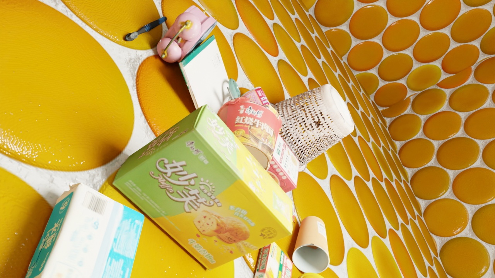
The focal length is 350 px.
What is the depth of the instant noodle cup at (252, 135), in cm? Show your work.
Edge pixels: (220, 108), (270, 164)
True size across the view ≈ 15.1 cm
Size in pixels = √((270 − 220)² + (164 − 108)²) = 75 px
Distance from the camera = focal length × true size / size in pixels = 350 × 15.1 / 75 = 70.5 cm
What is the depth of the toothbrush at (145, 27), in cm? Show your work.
Edge pixels: (124, 40), (166, 18)
True size across the view ≈ 9.5 cm
Size in pixels = √((166 − 124)² + (40 − 18)²) = 47 px
Distance from the camera = focal length × true size / size in pixels = 350 × 9.5 / 47 = 70.7 cm
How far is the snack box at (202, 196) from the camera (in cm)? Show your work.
Edge pixels: (154, 138), (253, 251)
True size across the view ≈ 21.3 cm
Size in pixels = √((253 − 154)² + (251 − 138)²) = 150 px
Distance from the camera = focal length × true size / size in pixels = 350 × 21.3 / 150 = 49.7 cm
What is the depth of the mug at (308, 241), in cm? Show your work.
Edge pixels: (311, 216), (310, 272)
True size across the view ≈ 12.9 cm
Size in pixels = √((311 − 310)² + (272 − 216)²) = 56 px
Distance from the camera = focal length × true size / size in pixels = 350 × 12.9 / 56 = 80.6 cm
